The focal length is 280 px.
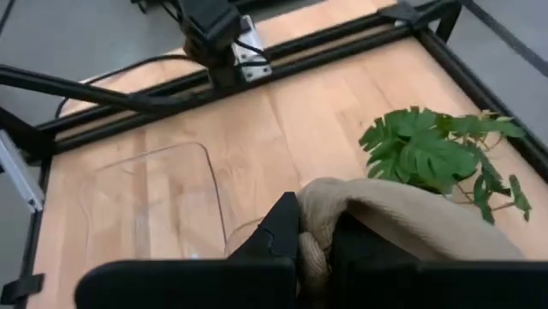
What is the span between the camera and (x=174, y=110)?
509 mm

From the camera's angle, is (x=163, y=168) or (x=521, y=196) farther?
(x=163, y=168)

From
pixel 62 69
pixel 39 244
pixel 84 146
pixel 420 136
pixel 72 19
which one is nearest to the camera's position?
pixel 420 136

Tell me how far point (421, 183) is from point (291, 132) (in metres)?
0.225

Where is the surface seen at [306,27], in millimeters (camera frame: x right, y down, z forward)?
(64, -266, 570)

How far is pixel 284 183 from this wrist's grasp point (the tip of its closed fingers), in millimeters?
304

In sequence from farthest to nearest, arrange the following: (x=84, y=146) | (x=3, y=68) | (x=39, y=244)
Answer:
(x=84, y=146)
(x=39, y=244)
(x=3, y=68)

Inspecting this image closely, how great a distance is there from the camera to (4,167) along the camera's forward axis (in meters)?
0.439

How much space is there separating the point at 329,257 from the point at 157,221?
398 mm

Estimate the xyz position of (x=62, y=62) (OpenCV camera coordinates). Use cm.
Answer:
(-160.2, -70.5, 205.0)

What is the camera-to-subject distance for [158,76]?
575mm

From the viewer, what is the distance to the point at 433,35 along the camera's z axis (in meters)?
0.488

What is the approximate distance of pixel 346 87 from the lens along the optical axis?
0.483 metres

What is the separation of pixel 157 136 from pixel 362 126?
1.173ft

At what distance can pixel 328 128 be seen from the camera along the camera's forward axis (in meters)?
0.448

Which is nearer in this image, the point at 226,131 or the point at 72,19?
the point at 226,131

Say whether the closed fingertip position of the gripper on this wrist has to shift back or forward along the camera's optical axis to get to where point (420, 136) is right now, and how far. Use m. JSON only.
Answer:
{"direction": "forward", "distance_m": 0.163}

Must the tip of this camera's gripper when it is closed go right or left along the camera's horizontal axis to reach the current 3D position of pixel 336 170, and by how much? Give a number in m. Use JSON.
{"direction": "right", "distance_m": 0.080}

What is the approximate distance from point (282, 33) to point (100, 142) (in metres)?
0.416

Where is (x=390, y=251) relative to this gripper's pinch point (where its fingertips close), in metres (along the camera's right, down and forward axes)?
(0.015, 0.003, -0.048)

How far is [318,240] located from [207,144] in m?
0.413

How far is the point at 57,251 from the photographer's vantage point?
1.368 ft

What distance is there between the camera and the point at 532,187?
35.1 centimetres

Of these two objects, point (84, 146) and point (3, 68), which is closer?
point (3, 68)

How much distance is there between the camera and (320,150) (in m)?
0.429

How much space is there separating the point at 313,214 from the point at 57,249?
1.630 feet

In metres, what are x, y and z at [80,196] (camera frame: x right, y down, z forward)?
(-0.331, 0.068, 0.461)
